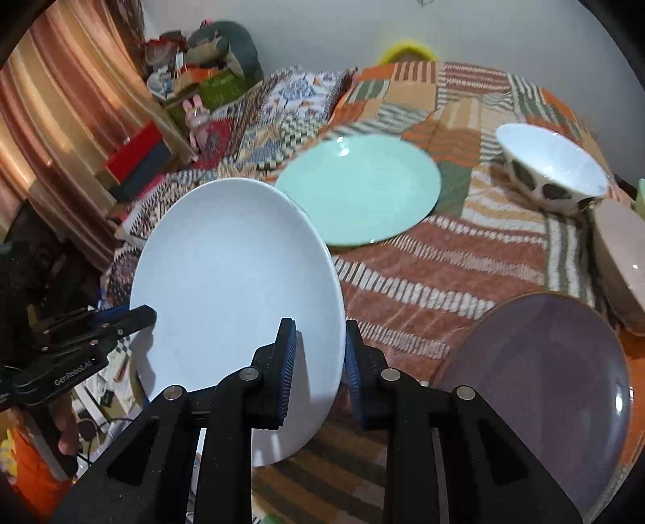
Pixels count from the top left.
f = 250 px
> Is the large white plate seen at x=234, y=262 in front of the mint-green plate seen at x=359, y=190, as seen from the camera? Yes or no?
yes
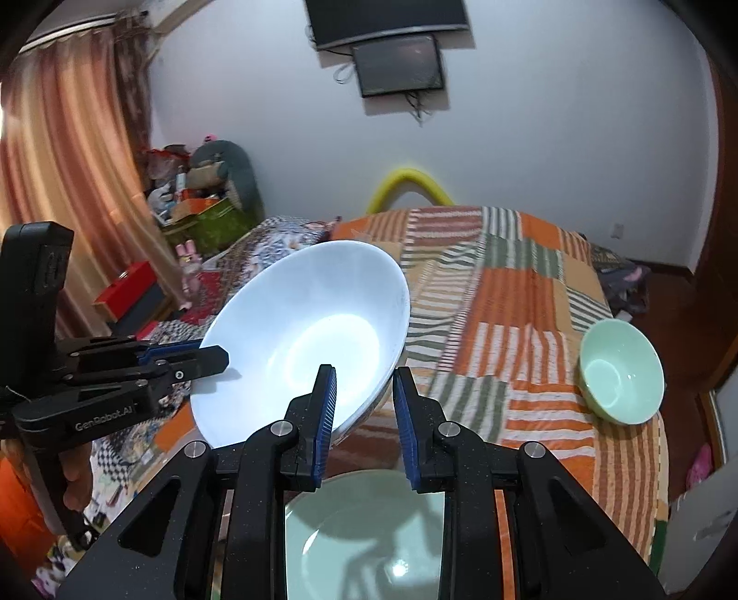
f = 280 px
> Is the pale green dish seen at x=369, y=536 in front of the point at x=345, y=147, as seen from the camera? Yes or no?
yes
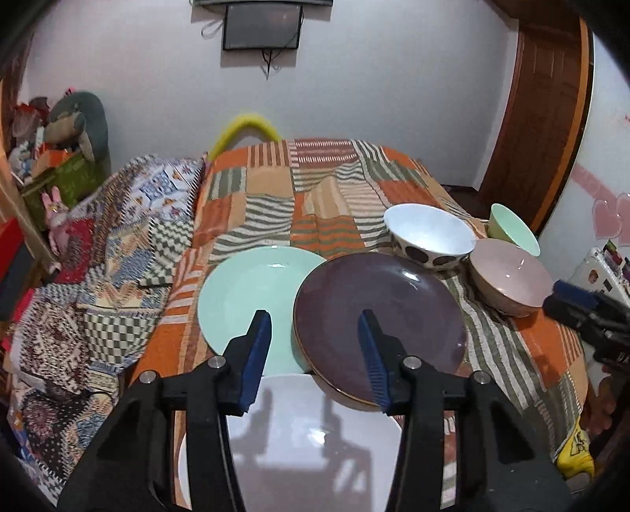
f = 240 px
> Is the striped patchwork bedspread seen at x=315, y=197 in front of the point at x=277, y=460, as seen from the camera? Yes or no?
no
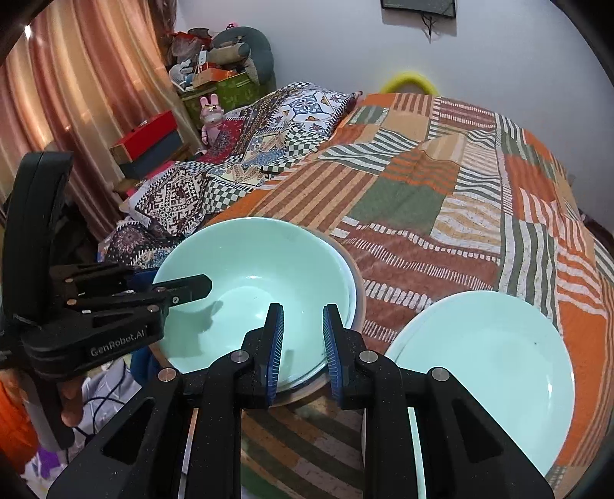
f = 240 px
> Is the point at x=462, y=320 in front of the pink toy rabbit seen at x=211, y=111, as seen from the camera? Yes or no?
yes
